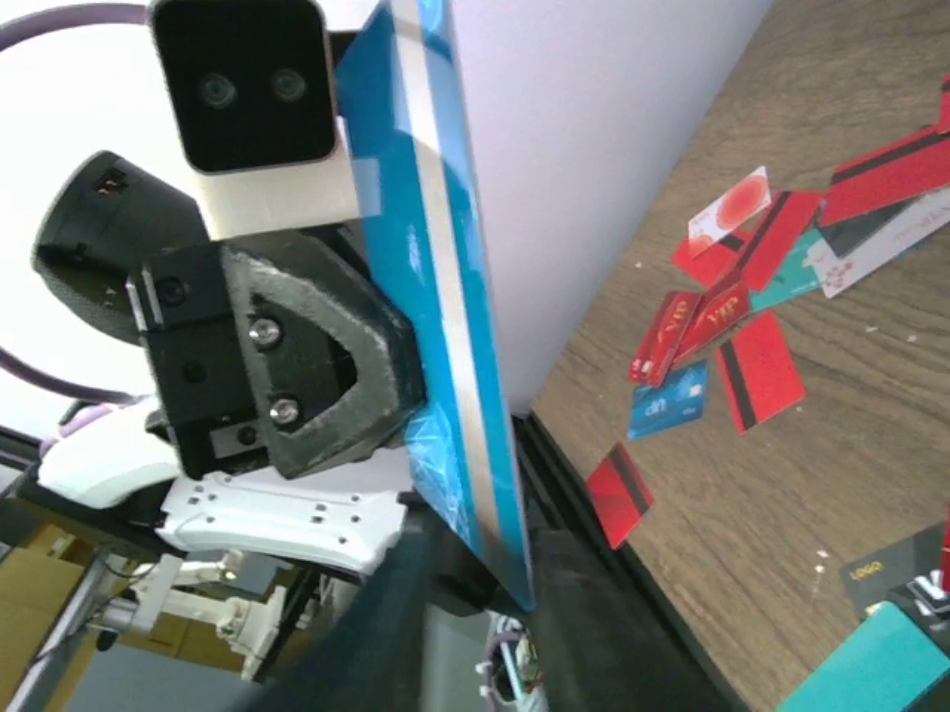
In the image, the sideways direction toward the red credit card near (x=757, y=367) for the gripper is right.
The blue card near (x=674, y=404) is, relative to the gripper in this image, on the right.
